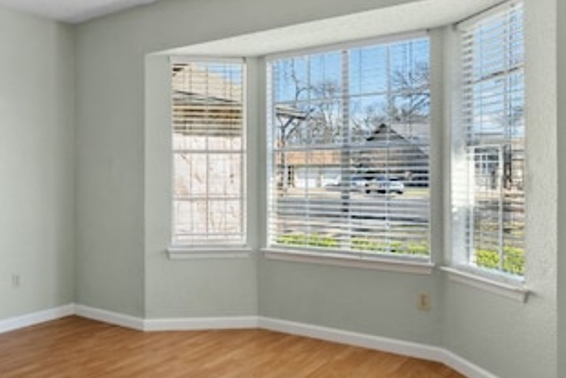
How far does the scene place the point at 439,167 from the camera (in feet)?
13.9

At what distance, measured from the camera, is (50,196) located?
16.0 feet

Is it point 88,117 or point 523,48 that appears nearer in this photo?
point 523,48

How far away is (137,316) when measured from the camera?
4707mm

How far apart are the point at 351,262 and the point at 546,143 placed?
1.67 m

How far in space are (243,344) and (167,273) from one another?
0.90 m

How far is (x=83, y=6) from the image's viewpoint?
4552 mm

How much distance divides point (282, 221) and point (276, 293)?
60 centimetres

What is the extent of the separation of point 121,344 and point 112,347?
0.11 metres

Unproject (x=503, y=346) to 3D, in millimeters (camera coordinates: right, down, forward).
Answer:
(1249, 919, 3611)

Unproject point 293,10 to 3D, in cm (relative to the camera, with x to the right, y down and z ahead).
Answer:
(5, -125, 401)

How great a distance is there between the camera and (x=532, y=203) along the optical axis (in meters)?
3.41

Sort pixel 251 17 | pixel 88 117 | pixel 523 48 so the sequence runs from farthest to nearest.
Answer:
pixel 88 117 > pixel 251 17 > pixel 523 48

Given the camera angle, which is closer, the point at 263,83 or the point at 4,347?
the point at 4,347

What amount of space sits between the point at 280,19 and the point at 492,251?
2.08 m

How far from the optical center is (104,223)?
194 inches

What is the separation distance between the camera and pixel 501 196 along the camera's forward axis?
12.2 ft

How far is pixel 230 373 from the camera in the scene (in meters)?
3.72

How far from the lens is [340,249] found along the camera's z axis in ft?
15.1

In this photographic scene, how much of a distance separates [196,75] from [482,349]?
9.77 feet

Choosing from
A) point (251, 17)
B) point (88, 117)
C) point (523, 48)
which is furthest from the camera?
point (88, 117)

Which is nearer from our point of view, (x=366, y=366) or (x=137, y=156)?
(x=366, y=366)

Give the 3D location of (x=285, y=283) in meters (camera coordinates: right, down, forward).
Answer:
(0.00, 0.78, 4.76)
